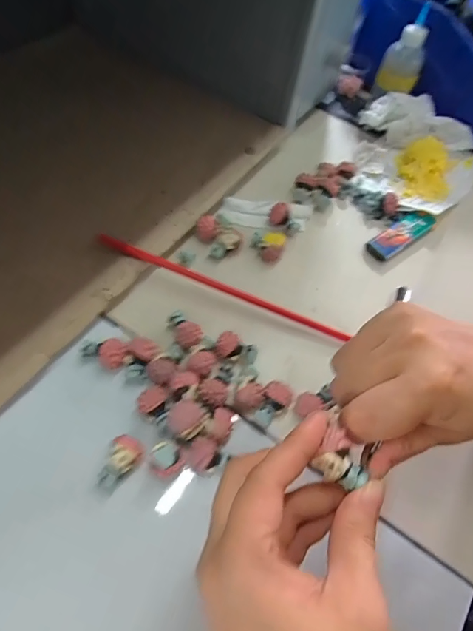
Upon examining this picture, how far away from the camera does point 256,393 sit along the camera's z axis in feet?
0.896

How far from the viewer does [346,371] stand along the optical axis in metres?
0.210

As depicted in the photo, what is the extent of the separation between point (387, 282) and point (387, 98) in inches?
8.21

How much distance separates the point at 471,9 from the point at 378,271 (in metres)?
0.300

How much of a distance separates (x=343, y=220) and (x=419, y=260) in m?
0.074

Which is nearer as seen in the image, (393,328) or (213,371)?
(393,328)

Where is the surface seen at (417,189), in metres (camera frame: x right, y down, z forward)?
(0.176, -0.122, 0.413)

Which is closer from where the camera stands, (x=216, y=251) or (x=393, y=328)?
(x=393, y=328)

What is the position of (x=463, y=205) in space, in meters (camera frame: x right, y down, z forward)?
(0.214, -0.104, 0.402)

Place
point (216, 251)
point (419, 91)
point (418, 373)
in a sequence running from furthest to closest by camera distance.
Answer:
point (419, 91), point (216, 251), point (418, 373)

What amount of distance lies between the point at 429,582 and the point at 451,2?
20.36 inches

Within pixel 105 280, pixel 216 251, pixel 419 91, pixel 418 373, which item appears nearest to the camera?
pixel 418 373

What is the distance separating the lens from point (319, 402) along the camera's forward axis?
277 millimetres

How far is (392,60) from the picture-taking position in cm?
42.5

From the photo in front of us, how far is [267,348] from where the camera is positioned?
318mm

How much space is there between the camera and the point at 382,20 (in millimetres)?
491

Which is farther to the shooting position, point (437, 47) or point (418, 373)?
point (437, 47)

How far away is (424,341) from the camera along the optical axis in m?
0.191

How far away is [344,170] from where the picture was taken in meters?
0.403

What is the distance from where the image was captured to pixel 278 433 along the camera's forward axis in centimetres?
27.9

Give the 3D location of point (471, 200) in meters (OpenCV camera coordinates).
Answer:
(0.225, -0.110, 0.410)

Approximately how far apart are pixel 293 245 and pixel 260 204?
0.048 m

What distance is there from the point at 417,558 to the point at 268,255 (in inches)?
8.95
